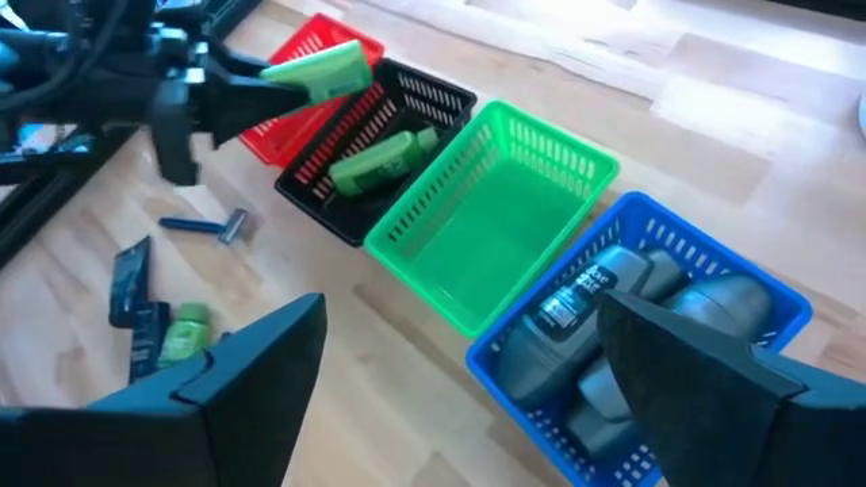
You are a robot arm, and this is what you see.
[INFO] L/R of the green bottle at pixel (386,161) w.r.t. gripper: left
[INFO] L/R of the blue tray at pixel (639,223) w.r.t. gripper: right
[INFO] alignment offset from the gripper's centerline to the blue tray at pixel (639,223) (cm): right: 12.3; down: 3.1
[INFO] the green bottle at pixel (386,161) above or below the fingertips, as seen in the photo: above
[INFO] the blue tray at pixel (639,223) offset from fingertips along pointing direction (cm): 17.5
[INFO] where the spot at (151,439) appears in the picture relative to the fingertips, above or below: below
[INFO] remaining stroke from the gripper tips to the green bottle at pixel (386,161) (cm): 26.6
